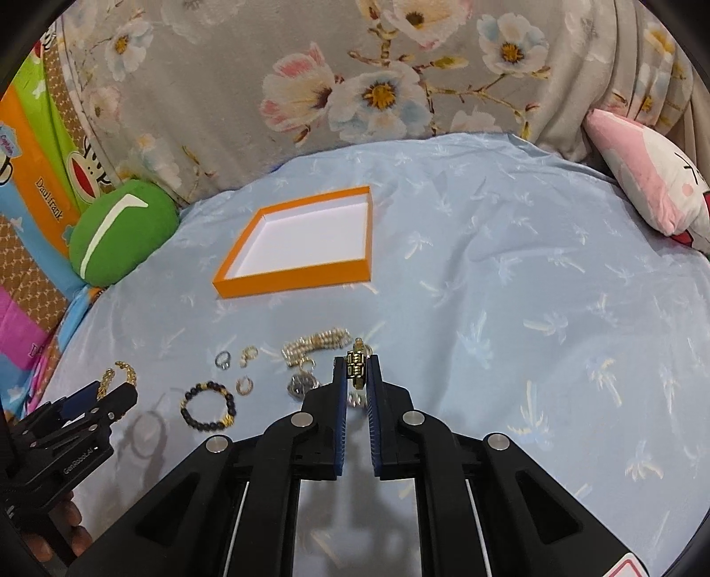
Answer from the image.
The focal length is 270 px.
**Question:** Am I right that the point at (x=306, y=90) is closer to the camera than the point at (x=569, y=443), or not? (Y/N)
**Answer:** N

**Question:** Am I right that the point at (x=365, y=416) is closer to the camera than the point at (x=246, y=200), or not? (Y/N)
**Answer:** Y

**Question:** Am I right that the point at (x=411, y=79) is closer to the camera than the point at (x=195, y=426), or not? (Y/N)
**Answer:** N

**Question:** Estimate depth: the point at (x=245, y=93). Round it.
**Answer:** about 43cm

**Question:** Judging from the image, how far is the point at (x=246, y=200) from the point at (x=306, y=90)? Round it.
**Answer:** about 28cm

